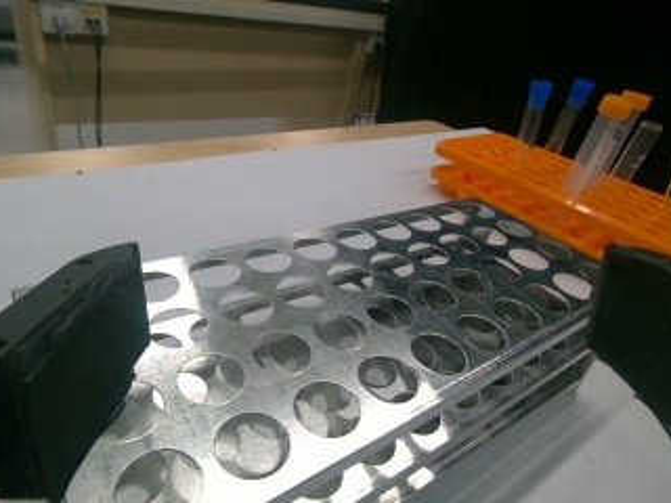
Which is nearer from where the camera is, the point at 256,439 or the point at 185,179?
the point at 256,439

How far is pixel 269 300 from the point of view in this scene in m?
0.163

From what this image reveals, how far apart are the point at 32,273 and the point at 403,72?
1.470 meters

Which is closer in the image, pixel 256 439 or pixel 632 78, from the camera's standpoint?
pixel 256 439

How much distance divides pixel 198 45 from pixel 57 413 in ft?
5.526

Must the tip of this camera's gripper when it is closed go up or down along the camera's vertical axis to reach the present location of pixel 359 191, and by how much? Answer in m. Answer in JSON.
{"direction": "up", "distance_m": 0.060}

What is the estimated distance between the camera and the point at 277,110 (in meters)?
1.838

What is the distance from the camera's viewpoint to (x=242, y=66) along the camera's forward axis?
1.652 meters

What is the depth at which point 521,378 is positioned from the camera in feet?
0.641

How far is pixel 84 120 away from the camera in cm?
143.3

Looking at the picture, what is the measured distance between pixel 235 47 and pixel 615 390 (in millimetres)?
1643

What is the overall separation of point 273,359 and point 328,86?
1.911 metres

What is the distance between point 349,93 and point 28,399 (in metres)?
2.017

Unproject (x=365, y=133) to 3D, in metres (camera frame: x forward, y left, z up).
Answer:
(0.688, -0.045, 0.178)

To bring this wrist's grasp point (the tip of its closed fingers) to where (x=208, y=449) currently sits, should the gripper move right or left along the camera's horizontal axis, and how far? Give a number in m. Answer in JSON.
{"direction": "left", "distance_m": 0.037}

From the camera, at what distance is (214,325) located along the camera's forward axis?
14.8cm

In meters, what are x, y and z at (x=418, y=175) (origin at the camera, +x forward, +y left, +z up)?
(0.513, -0.092, 0.086)

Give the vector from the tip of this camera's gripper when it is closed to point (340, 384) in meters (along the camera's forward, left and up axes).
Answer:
(0.023, 0.004, -0.037)

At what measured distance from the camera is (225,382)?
129 mm

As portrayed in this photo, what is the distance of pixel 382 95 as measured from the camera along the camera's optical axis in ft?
5.328

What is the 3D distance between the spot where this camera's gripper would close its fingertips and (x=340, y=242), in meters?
0.093

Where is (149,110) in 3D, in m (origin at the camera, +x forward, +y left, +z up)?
(1.546, 0.642, 0.490)

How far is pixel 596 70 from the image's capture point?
3.776ft

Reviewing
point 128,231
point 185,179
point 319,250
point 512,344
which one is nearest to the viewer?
point 512,344

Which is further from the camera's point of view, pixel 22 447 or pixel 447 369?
pixel 447 369

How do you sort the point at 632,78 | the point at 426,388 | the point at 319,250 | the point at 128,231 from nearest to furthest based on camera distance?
1. the point at 426,388
2. the point at 319,250
3. the point at 128,231
4. the point at 632,78

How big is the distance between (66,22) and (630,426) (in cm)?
157.4
